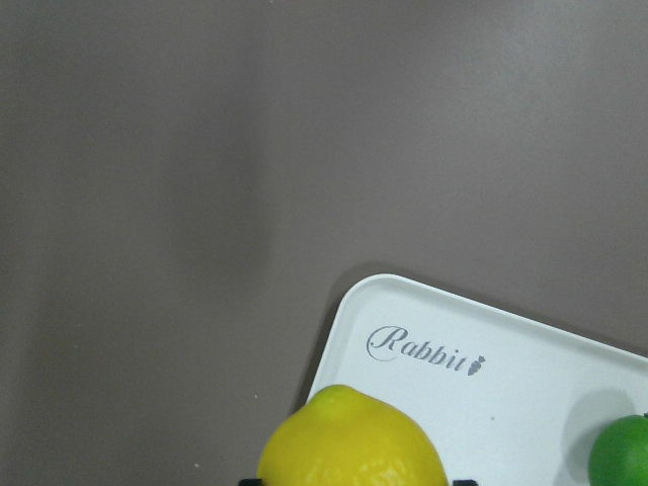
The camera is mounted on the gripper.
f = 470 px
For this image, is the spot at x=29, y=86 less than 0.14 metres away from the camera?
[A] Yes
[B] No
B
In this picture, how far from the camera is the spot at x=18, y=448?
[A] 0.67 metres
[B] 0.32 metres
[C] 1.40 metres
[D] 2.90 metres
B
The spot at x=26, y=442 from the spot at x=508, y=126, distance?
[A] 0.41 metres
[B] 0.12 metres
[C] 0.06 metres
[D] 0.22 metres
A
If I'm looking through this camera, how far away is the spot at x=386, y=59?
[A] 0.34 metres
[B] 0.17 metres
A
Tell me the distance from the viewpoint to the spot at x=508, y=126.
[A] 0.35 metres
[B] 0.21 metres
A
How much distance separates the camera from the spot at x=26, y=442?
[A] 1.53 metres
[B] 0.15 metres
[C] 0.70 metres
[D] 0.32 metres
D
what is distance of the spot at x=398, y=332 to the camera
[A] 0.15 metres
[B] 0.22 metres
[C] 0.34 metres
C
In this picture, how far from the camera is the spot at x=326, y=75?
[A] 0.21 metres
[B] 0.34 metres
[C] 0.54 metres
[D] 0.13 metres
B
